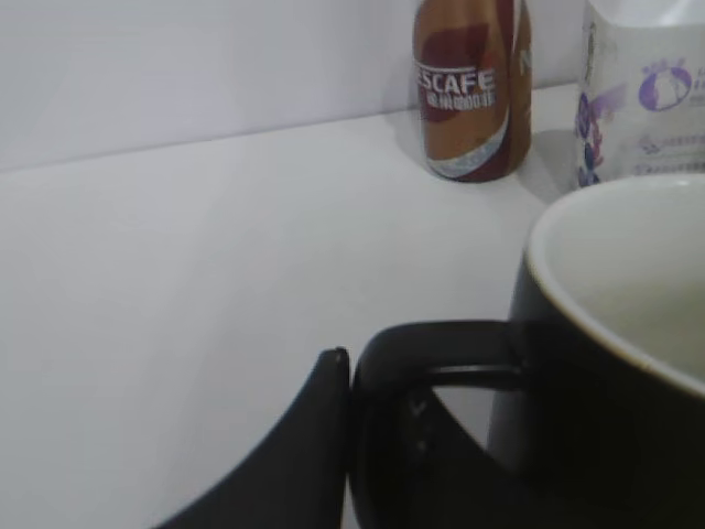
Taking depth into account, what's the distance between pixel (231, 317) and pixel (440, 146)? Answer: ~0.134 meters
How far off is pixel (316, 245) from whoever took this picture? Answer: ~0.268 meters
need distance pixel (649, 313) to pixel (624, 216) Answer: ~0.026 meters
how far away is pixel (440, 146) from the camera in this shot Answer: ~0.277 meters
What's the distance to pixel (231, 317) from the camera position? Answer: ~0.238 meters
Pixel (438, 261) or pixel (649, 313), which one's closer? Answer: pixel (649, 313)
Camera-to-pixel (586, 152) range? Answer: ~0.224 meters
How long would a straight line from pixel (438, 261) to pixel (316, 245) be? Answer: ~0.063 meters
